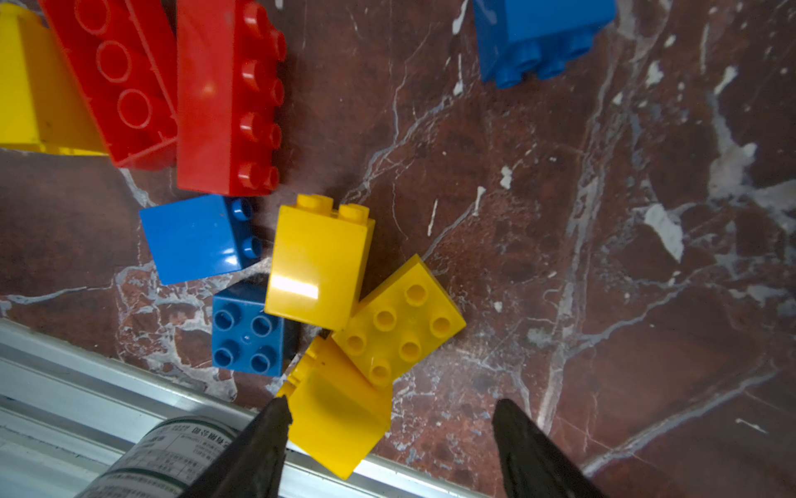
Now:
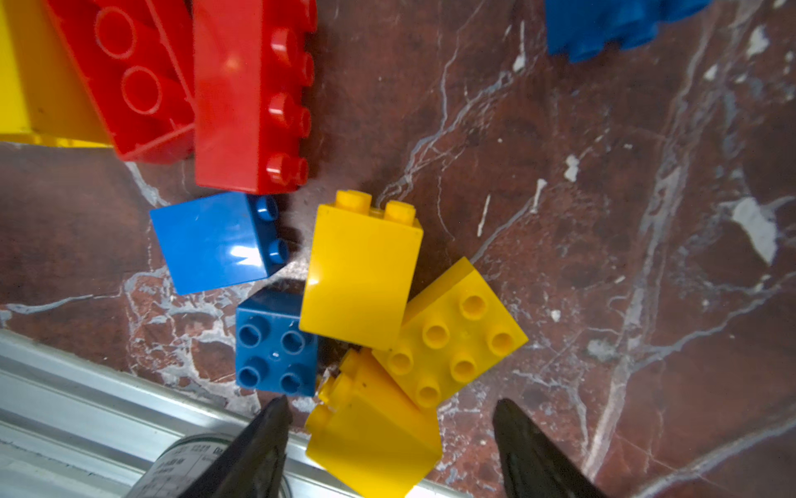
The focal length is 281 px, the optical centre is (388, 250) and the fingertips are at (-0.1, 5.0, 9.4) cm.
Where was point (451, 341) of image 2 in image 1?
[398, 324]
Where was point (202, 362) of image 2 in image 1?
[184, 349]
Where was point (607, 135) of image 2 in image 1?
[534, 149]
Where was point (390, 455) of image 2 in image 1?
[345, 424]
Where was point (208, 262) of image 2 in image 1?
[190, 257]
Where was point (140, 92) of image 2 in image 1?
[133, 110]
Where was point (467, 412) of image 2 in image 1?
[423, 396]
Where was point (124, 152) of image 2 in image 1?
[118, 159]
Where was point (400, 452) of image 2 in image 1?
[354, 422]
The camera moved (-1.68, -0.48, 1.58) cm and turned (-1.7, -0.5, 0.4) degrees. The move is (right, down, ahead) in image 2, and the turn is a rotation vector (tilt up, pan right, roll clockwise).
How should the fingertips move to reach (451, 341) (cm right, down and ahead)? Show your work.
Same point in image 1: (398, 324)
Lens distortion: small
Corrected for the turn = (398, 324) rotated by (1.7, 0.5, -0.4) degrees = (401, 315)
Parallax in x = 401 - 451 = -50 px
Pixels from centre = 401 - 388 = 13 px
Depth = (focal length · move right - pixels from centre · move ahead) / parallax = (281 · (-1.68) - 13 · 1.58) / (-50) = (-472.08 - 20.54) / (-50) = -492.62 / (-50) = 9.9 cm
Right of the camera ≈ 2.2 cm
Down from the camera ≈ 3.0 cm
Offset = (right, down, depth) - fingertips = (2.2, 3.0, 9.9) - (-0.1, 5.0, 9.4) = (2.3, -2.0, 0.5) cm
Would the fingertips close on that exact spot? maybe
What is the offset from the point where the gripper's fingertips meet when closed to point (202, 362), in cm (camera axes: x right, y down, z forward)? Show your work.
Same point in image 1: (184, 349)
Lens distortion: small
Corrected for the turn = (184, 349) rotated by (1.7, 0.5, -0.4) degrees = (190, 341)
Parallax in y = 341 - 362 = -21 px
Pixels from centre = 341 - 250 = 91 px
Depth = (focal length · move down - pixels from centre · move ahead) / parallax = (281 · (-0.48) - 91 · 1.58) / (-21) = (-134.88 - 143.78) / (-21) = -278.66 / (-21) = 13.3 cm
Right of the camera ≈ -8.8 cm
Down from the camera ≈ 5.0 cm
Offset = (right, down, depth) - fingertips = (-8.8, 5.0, 13.3) - (-0.1, 5.0, 9.4) = (-8.7, 0.0, 3.9) cm
Would the fingertips close on that exact spot? no
